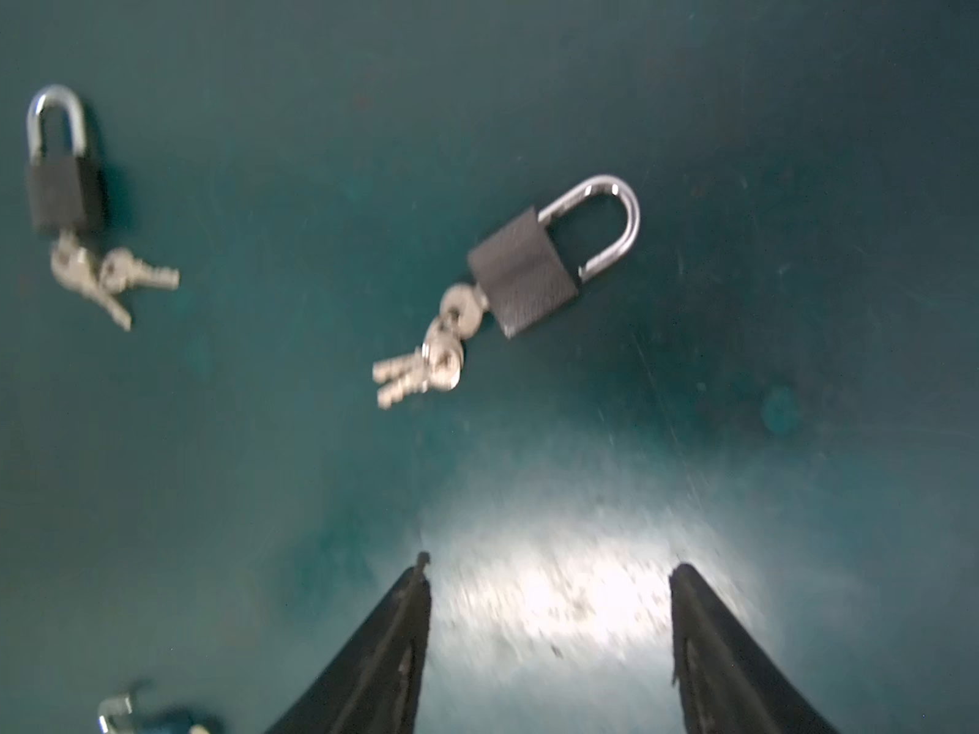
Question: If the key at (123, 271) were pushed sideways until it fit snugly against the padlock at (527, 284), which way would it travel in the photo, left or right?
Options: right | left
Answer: right

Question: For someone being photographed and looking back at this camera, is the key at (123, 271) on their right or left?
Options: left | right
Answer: right

